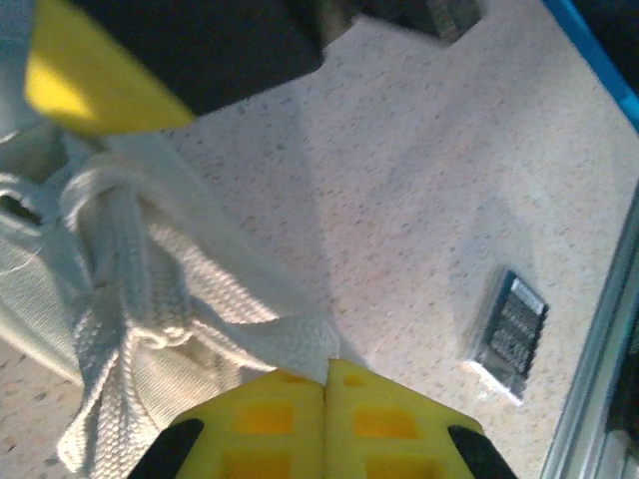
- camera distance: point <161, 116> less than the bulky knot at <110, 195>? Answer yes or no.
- Yes
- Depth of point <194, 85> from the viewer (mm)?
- 84 mm
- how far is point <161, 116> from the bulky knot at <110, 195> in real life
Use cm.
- 4.1 cm
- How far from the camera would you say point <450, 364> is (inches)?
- 10.3 in
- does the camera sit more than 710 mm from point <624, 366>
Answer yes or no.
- No
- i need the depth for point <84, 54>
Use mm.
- 75 mm
